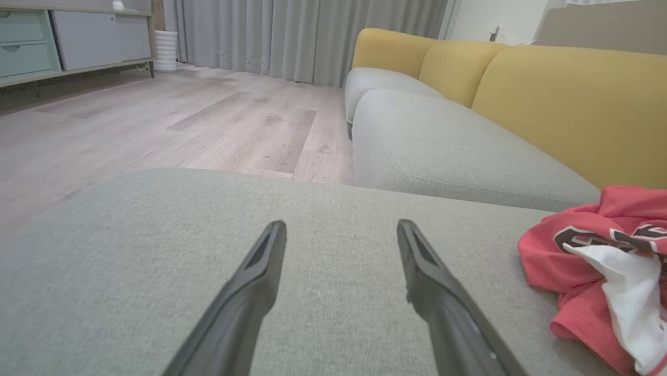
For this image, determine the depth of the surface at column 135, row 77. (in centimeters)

246.7 cm

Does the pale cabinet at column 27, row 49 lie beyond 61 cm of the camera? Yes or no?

yes

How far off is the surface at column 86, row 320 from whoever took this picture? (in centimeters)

17.9 cm

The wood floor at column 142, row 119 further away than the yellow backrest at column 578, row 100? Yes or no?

yes

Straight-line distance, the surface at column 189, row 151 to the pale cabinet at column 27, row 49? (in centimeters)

106.4 cm

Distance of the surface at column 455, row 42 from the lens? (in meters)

2.022 m

